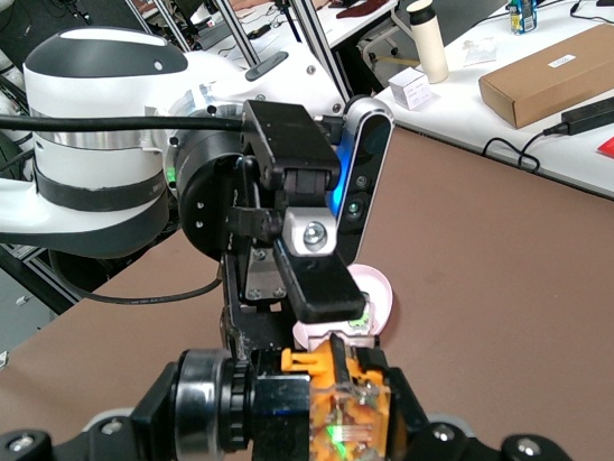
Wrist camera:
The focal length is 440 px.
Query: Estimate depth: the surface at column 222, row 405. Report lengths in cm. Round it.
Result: around 13 cm
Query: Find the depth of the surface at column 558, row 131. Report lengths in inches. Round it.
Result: around 34 in
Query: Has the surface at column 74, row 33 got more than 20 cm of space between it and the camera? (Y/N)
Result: Y
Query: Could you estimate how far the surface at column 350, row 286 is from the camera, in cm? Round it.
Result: around 16 cm
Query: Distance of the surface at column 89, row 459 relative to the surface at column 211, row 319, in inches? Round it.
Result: around 33 in
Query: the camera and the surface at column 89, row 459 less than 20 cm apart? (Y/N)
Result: Y
